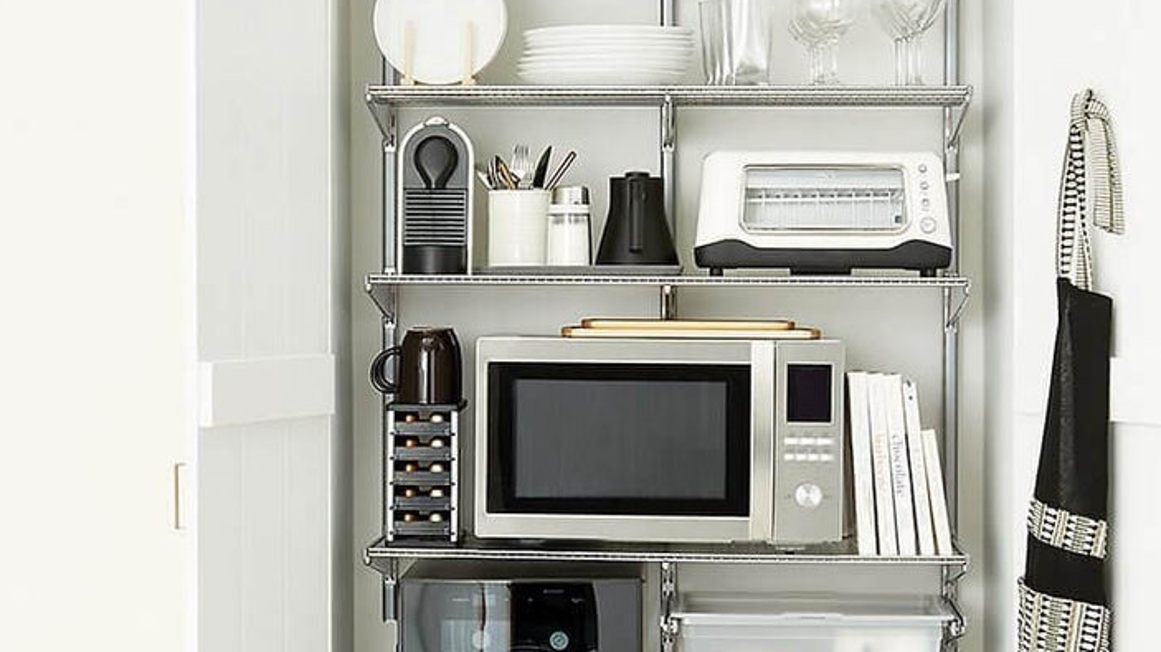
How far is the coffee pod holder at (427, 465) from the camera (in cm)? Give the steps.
Opposite edges: (423, 406), (422, 544)
Actual span: about 21.4 cm
Span in the image = sqrt((423 - 422)^2 + (544 - 406)^2) = 138 px
Focal length: about 1740 px
Depth = focal length * actual span / span in the image = 1740 * 21.4 / 138 = 269.8 cm
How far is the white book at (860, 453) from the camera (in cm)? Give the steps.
Opposite edges: (859, 372), (866, 557)
Actual span: about 28.6 cm
Span in the image = sqrt((866 - 859)^2 + (557 - 372)^2) = 185 px
Depth = focal length * actual span / span in the image = 1740 * 28.6 / 185 = 269.0 cm
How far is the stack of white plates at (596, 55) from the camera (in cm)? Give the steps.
Opposite edges: (520, 55), (695, 55)
Actual span: about 27.3 cm
Span in the image = 695 - 520 = 175 px
Depth = focal length * actual span / span in the image = 1740 * 27.3 / 175 = 271.4 cm
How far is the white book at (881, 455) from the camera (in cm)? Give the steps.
Opposite edges: (880, 374), (883, 557)
Actual span: about 28.2 cm
Span in the image = sqrt((883 - 880)^2 + (557 - 374)^2) = 183 px
Depth = focal length * actual span / span in the image = 1740 * 28.2 / 183 = 268.1 cm
